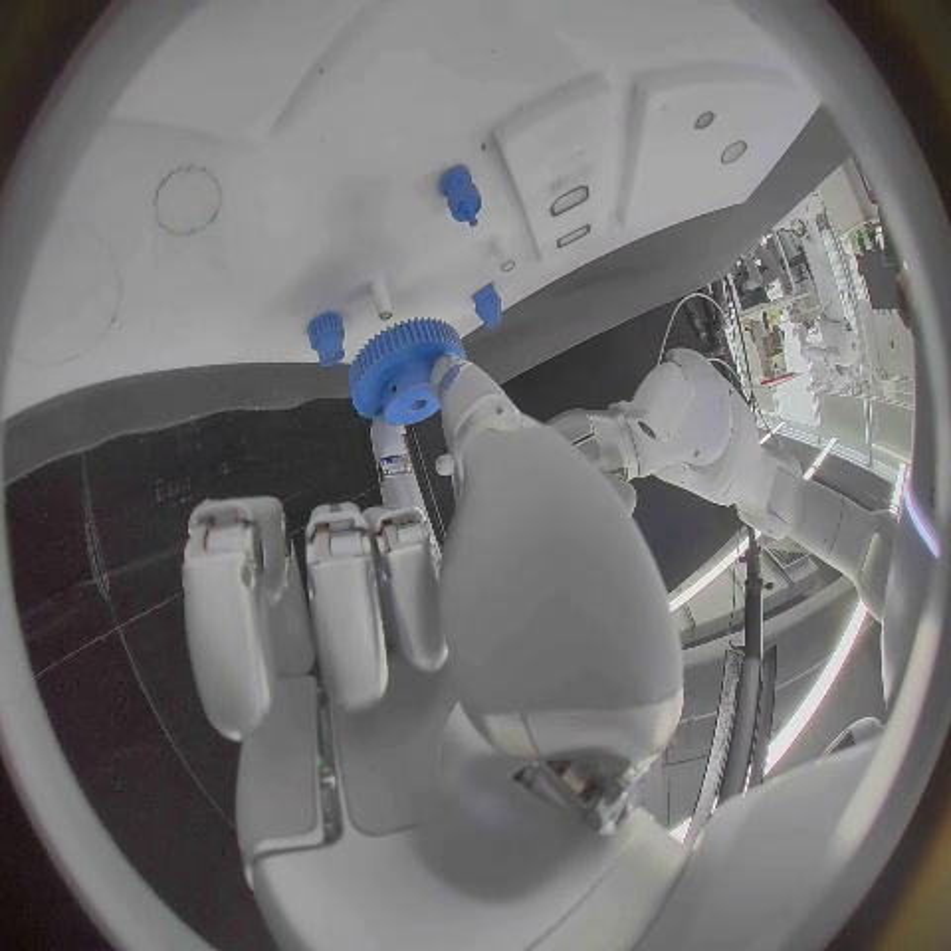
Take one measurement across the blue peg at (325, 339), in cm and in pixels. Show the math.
Physical size ≈ 2.6 cm
Edge pixels: (325, 312), (325, 365)
Apparent size = 365 - 312 = 53 px
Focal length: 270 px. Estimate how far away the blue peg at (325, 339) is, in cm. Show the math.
Depth = focal length * physical size / apparent size = 270 * 2.6 / 53 = 13.2 cm
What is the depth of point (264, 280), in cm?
8.7
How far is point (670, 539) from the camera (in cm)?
93.7
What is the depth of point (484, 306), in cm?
19.3
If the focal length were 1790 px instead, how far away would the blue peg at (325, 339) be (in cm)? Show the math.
Depth = focal length * physical size / apparent size = 1790 * 2.6 / 53 = 87.8 cm
